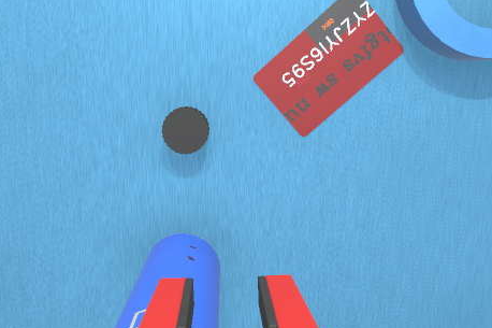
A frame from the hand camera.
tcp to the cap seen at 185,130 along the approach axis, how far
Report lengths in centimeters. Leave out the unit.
15.1
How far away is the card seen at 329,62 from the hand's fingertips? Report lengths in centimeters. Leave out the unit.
19.8
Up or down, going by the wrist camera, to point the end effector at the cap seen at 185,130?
up
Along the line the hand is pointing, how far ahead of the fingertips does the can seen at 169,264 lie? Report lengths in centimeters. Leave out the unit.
10.7
